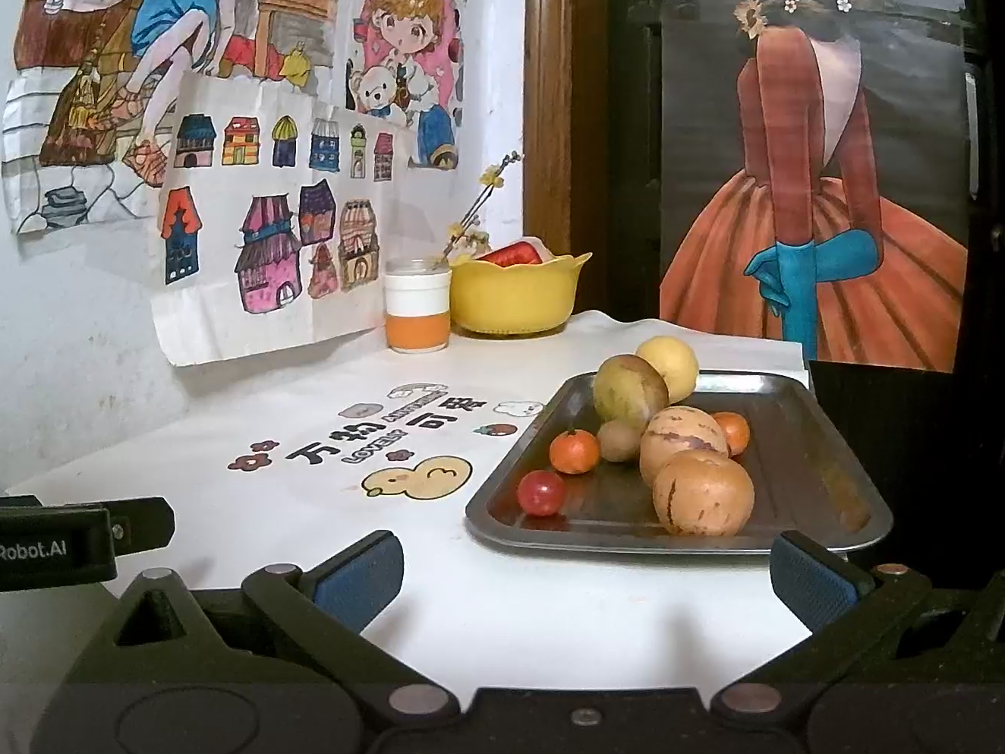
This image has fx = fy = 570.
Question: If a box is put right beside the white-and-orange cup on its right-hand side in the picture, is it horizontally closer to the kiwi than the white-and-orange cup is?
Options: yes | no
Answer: yes

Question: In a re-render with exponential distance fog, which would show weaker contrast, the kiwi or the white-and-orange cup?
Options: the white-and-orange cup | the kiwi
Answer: the white-and-orange cup

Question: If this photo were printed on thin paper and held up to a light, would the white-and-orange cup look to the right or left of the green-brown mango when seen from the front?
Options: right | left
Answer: left

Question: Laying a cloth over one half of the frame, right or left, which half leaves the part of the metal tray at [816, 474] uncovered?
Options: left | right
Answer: left

